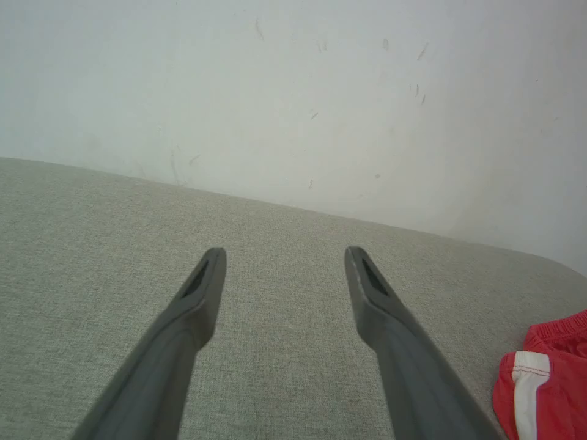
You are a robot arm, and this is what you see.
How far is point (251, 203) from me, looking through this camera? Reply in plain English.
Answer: I'd estimate 17.4 inches.
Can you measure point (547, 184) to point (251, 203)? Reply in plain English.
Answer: About 24.9 inches apart.
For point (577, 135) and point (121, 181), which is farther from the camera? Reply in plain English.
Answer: My answer is point (577, 135).
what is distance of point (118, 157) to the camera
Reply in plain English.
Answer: Roughly 21.9 inches from the viewpoint.
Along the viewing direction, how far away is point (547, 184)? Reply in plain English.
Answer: About 24.7 inches from the camera.
